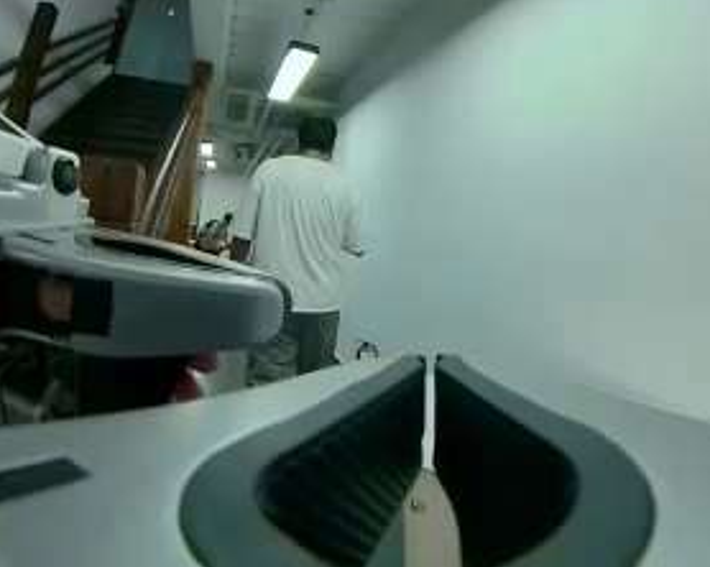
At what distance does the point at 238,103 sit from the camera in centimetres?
406.8

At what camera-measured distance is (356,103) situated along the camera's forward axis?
3.10 meters

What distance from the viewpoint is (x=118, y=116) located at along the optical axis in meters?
3.82

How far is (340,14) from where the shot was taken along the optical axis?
224.4 centimetres

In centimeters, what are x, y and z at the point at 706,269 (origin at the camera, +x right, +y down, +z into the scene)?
(79.1, 2.0, 67.3)

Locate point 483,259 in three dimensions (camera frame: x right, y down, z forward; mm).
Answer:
(513, -84, 1501)

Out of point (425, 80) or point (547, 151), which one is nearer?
point (547, 151)

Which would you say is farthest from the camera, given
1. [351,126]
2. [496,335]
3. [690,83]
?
[351,126]

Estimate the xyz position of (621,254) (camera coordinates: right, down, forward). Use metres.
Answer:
(0.716, -0.045, 0.896)

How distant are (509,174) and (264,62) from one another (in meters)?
2.89

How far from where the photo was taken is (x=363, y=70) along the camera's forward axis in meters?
2.93

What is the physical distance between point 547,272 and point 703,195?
1.863 ft

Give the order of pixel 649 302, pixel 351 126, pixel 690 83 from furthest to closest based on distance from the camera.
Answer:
pixel 351 126
pixel 649 302
pixel 690 83

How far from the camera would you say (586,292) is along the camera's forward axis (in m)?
1.03

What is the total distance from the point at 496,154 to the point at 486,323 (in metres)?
0.68

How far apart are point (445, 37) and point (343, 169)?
5.791 feet

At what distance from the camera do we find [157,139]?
3839 millimetres

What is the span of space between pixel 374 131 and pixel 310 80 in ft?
4.59

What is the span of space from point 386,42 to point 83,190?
2377 millimetres

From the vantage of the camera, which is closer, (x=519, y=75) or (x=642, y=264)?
(x=642, y=264)

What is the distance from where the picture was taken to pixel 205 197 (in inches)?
214.40

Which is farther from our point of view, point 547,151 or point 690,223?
point 547,151

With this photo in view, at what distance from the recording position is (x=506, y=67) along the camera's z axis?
4.148 ft
